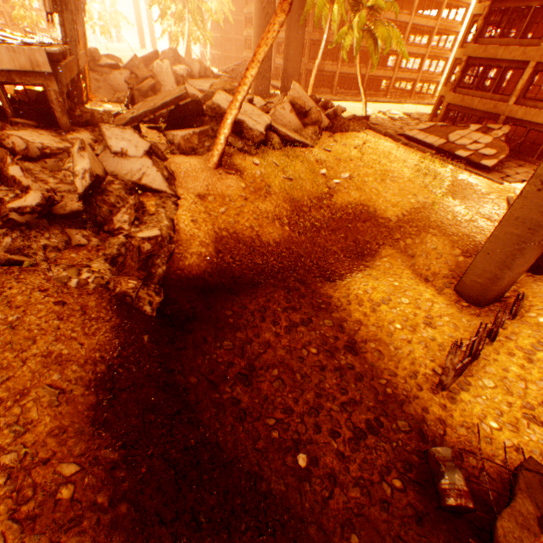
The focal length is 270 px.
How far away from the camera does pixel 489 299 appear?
9.76 metres

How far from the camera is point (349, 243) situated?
1203 centimetres

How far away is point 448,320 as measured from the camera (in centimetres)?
956

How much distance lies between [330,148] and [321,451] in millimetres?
14256

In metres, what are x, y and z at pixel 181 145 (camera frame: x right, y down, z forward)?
(-3.70, -5.21, 11.23)

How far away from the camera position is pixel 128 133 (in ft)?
30.8

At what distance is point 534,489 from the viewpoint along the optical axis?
5.12m

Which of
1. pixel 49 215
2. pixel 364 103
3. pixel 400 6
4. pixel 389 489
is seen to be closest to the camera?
pixel 389 489

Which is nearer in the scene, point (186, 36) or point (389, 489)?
point (389, 489)

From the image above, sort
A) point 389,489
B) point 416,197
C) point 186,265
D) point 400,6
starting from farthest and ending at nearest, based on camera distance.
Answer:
1. point 400,6
2. point 416,197
3. point 186,265
4. point 389,489

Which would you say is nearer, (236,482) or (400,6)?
(236,482)

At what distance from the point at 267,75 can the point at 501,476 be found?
28.6m

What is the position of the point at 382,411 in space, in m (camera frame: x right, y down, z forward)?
(2.72, 3.45, 6.66)

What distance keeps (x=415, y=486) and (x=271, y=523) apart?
2994 mm

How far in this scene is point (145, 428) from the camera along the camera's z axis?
5008mm

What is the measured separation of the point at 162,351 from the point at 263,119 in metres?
11.1

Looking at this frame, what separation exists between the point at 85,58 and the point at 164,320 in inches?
751

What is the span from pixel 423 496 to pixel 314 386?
2.87 m

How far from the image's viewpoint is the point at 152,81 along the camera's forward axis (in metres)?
19.7

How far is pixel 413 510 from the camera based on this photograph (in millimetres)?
5070

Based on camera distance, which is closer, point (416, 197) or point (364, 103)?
point (416, 197)

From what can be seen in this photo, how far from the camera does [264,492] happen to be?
4.91 meters

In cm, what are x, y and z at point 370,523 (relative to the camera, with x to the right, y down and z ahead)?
(174, 446, 479)
